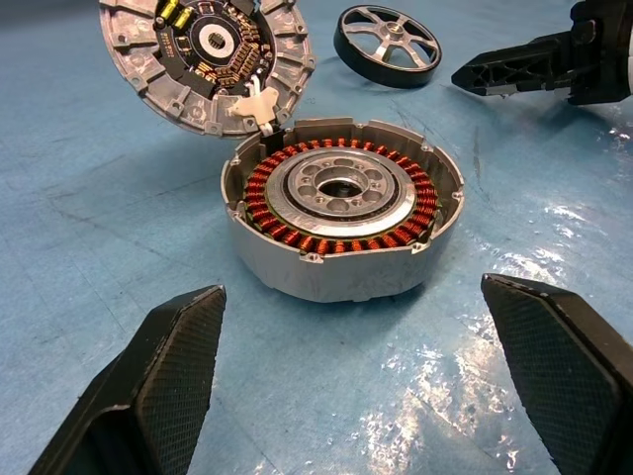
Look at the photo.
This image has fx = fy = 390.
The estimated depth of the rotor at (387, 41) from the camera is 29.0 centimeters.
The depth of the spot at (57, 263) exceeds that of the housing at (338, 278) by 3.5 centimeters.
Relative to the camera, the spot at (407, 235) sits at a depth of 13.6 centimeters.
